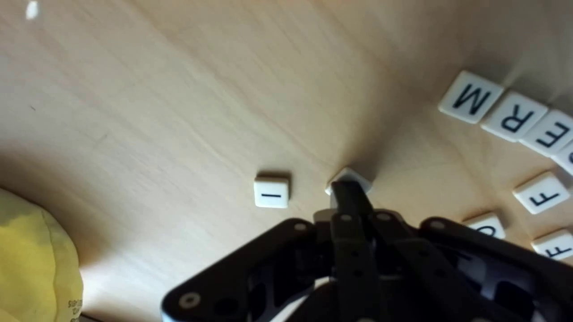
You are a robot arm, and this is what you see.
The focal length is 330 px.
**Could you tell me whether the tile located at (472, 94) would fit into a gap 2 inches wide?**
Yes.

**What's the camera depth reading for the tile located at (472, 94)?**
5.4 inches.

